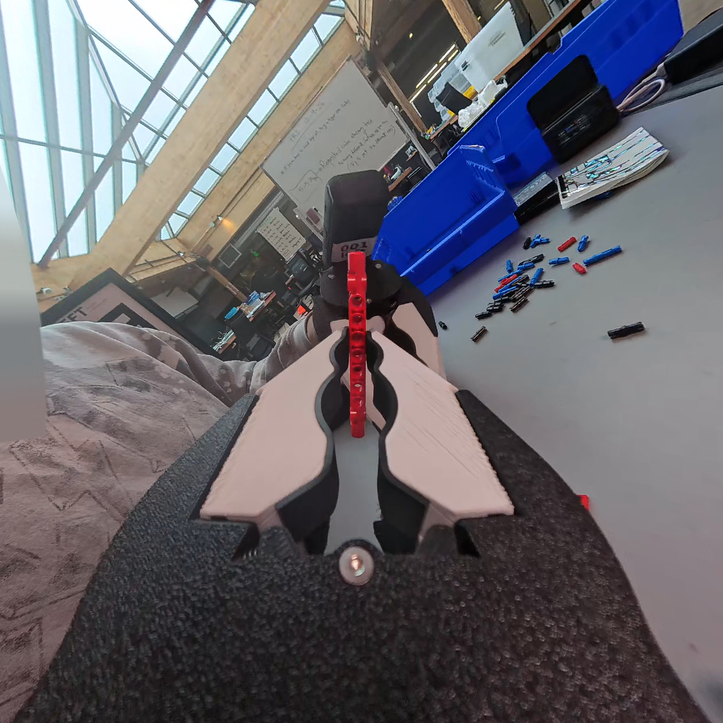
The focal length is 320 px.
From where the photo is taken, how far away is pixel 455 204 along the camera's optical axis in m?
0.62

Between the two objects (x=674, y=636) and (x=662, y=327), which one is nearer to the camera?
(x=674, y=636)

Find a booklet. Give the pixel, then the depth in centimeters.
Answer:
(611,169), 31.1 centimeters

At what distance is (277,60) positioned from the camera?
4.31 m

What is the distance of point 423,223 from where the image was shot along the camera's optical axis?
644 mm

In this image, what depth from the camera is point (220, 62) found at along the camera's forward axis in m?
4.27

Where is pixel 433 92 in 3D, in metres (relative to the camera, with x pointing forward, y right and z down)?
(4.790, 1.079, -4.060)

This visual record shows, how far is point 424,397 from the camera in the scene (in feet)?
0.31

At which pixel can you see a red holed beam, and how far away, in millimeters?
[356, 352], 141 millimeters

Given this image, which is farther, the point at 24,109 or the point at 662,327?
the point at 24,109

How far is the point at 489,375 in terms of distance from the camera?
0.25 meters

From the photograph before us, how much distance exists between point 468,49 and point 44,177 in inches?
235.66

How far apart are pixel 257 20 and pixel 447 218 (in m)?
5.64

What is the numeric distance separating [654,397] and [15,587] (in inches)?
13.66

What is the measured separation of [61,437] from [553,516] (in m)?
0.32

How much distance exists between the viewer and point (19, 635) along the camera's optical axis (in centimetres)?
16.3

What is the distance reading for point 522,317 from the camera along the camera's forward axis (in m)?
0.27

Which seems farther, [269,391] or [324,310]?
[324,310]

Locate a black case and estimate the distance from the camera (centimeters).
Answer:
(574, 108), 40.6 centimeters

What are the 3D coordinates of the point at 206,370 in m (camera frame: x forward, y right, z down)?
(0.449, -0.221, 0.013)
